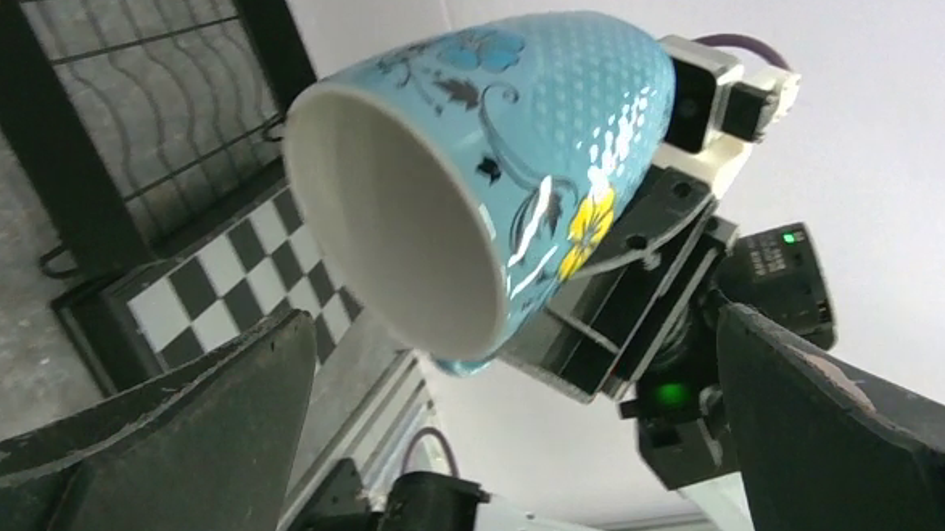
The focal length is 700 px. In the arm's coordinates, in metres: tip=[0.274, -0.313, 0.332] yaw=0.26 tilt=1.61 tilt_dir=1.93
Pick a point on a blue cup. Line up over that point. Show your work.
Blue cup: pixel (469, 145)
Going straight down, the gripper lands: left of the image
Offset right in the image ~ -0.028 m, ignoring height (the point only appears right of the landing spot because of the viewpoint)
Offset up in the image ~ 0.027 m
Image right, in the arm's axes = (cos(yaw), sin(yaw)) = (cos(0.26), sin(0.26)) = (0.966, 0.257)
Image up, in the arm's axes = (-sin(yaw), cos(yaw)) = (-0.257, 0.966)
Move = offset right * image right + offset up * image up = -0.028 * (0.966, 0.257) + 0.027 * (-0.257, 0.966) = (-0.034, 0.019) m
Goal = tip + move = (0.274, -0.313) + (-0.034, 0.019) = (0.240, -0.294) m
Length of the move = sqrt((-0.034)**2 + 0.019**2) = 0.039 m
Lined up before moving (within 0.02 m)? 0.039 >= 0.02, so no
